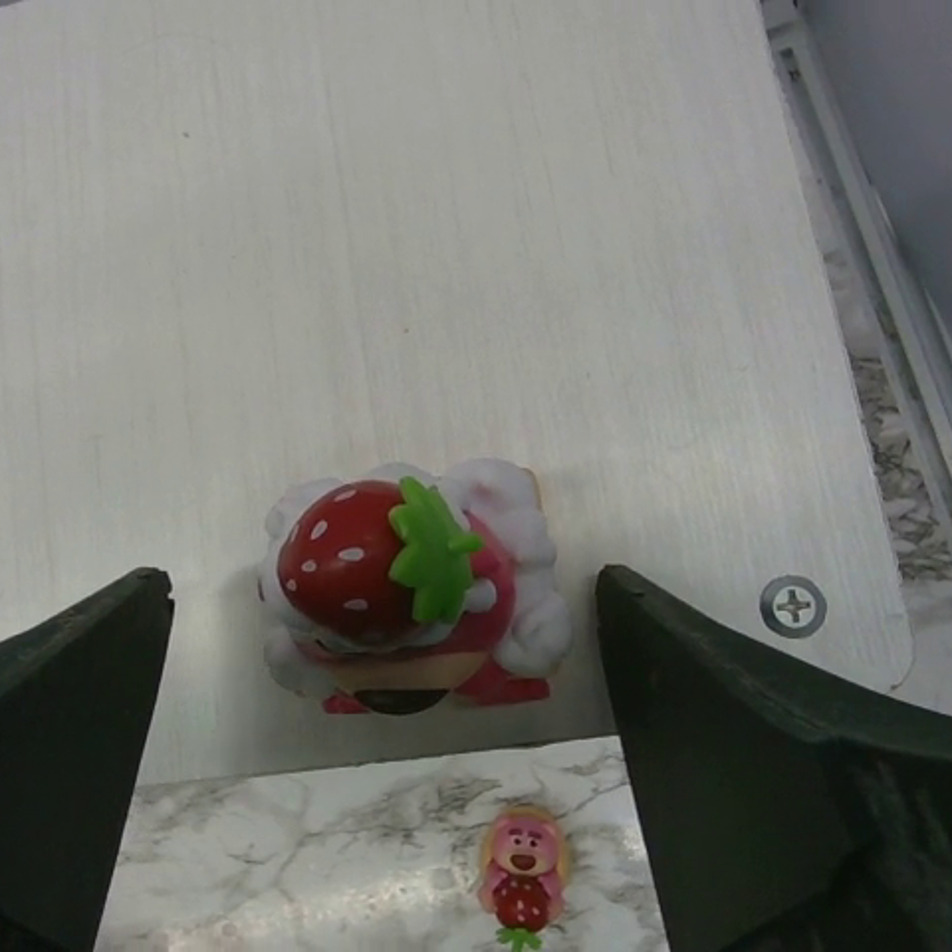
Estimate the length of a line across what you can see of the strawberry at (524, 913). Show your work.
Physical span: about 2.8 cm
Edge pixels: (496, 913), (548, 913)
Span in the image = 548 - 496 = 52 px
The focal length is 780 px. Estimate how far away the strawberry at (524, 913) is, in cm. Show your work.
Distance = focal length * physical span / span in the image = 780 * 2.8 / 52 = 42.0 cm
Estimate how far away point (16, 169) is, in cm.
19.4
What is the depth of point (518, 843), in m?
0.444
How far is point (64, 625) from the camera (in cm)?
11.0
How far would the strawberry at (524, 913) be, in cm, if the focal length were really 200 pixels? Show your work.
Distance = focal length * physical span / span in the image = 200 * 2.8 / 52 = 10.8 cm
